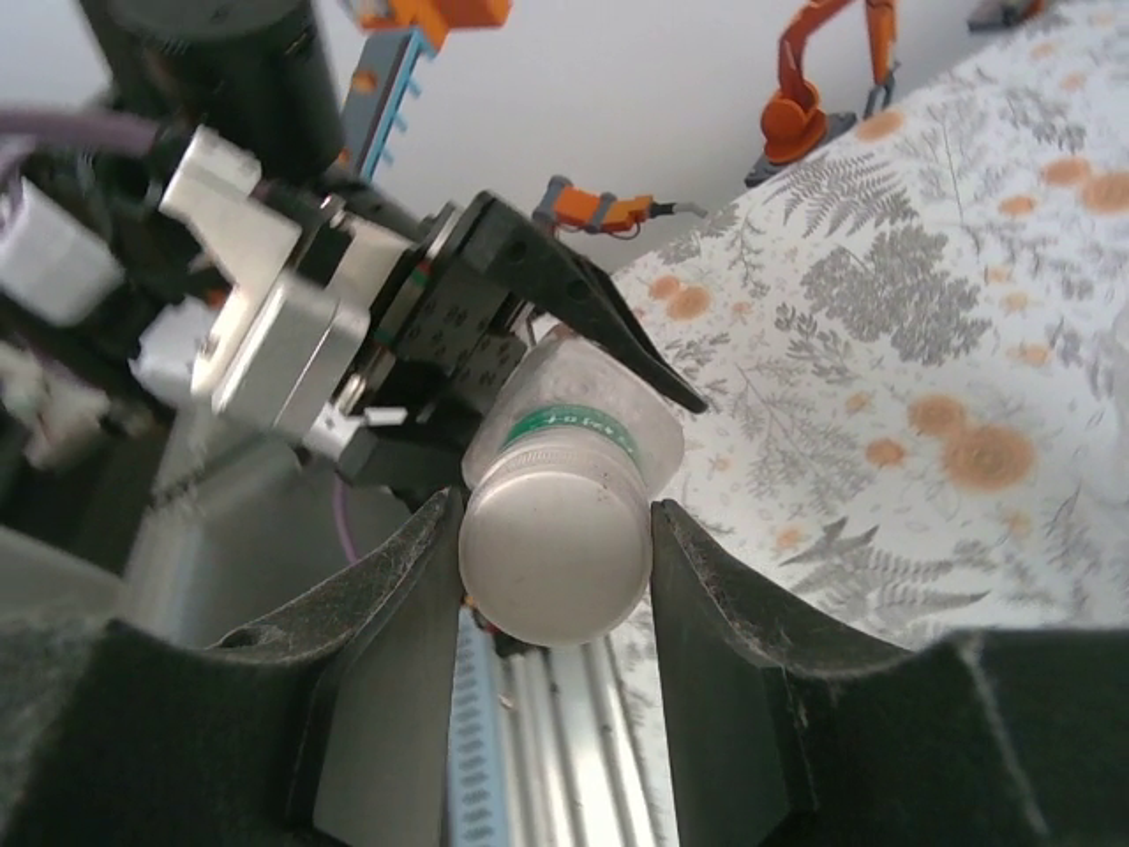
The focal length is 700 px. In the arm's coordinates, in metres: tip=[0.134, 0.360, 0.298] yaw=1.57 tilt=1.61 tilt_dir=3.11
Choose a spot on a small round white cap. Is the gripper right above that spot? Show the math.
Small round white cap: pixel (551, 551)
Going straight down, the gripper lands at: (559, 509)
Offset right in the image ≈ 0.002 m
Offset up in the image ≈ -0.015 m
Image right, in the arm's axes = (cos(yaw), sin(yaw)) = (cos(1.57), sin(1.57)) = (0.001, 1.000)
Image up, in the arm's axes = (-sin(yaw), cos(yaw)) = (-1.000, 0.001)
Move = offset right * image right + offset up * image up = 0.002 * (0.001, 1.000) + (-0.015) * (-1.000, 0.001) = (0.015, 0.002) m
New position = tip + move = (0.134, 0.360) + (0.015, 0.002) = (0.149, 0.362) m
Length of the move = sqrt(0.015^2 + 0.002^2) = 0.015 m
Lined up (within 0.02 m)? 0.015 < 0.02, so yes
